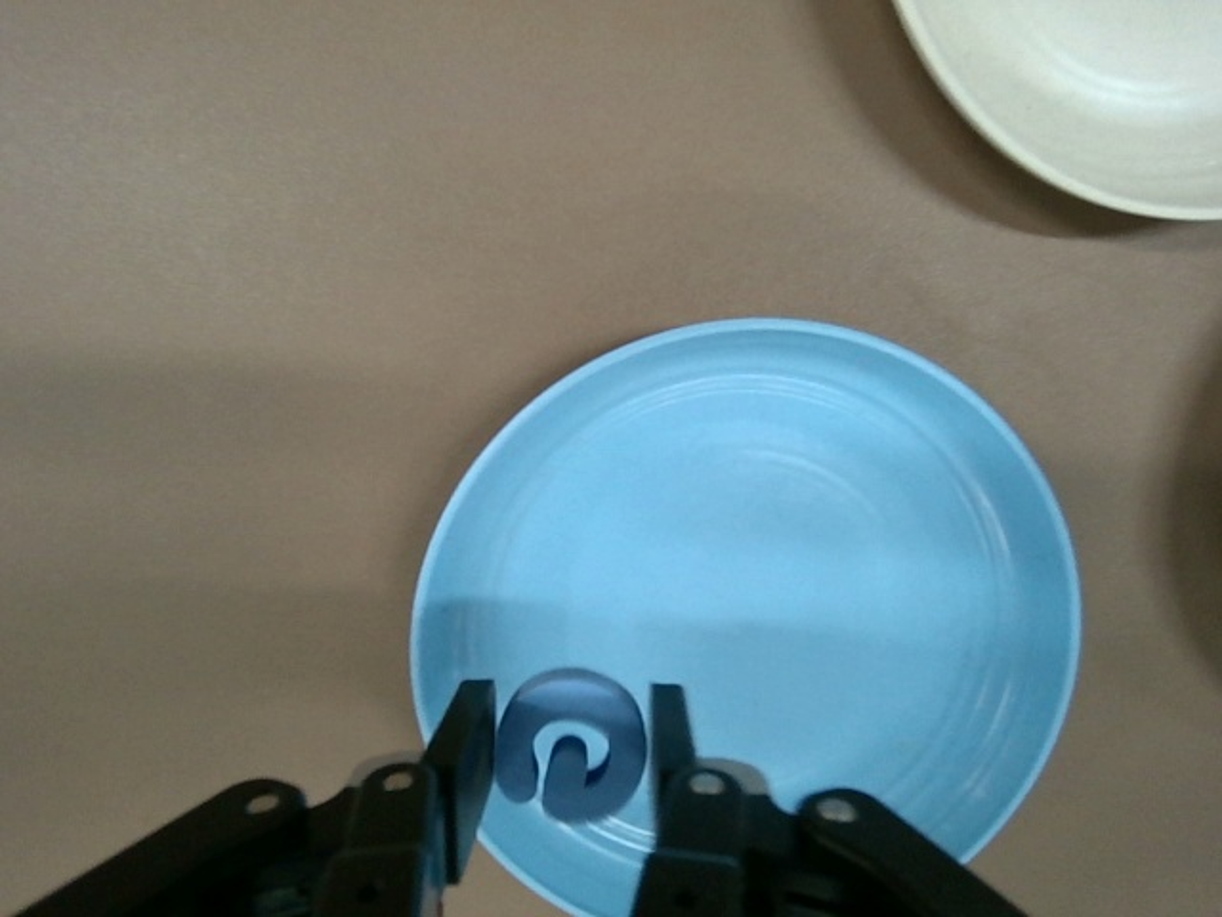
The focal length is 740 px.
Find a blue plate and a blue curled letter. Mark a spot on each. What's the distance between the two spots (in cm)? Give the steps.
Blue plate: pixel (766, 514), depth ≈ 23.1 cm
Blue curled letter: pixel (566, 696), depth ≈ 15.0 cm
Gap across the image ≈ 6.5 cm
Depth gap = 23.1 - 15.0 = 8.1 cm
Distance = √(gap across the image² + depth gap²) = √(6.5² + 8.1²) = 10.4 cm
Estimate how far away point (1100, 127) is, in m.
0.21
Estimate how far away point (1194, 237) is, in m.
0.23
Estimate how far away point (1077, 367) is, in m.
0.23
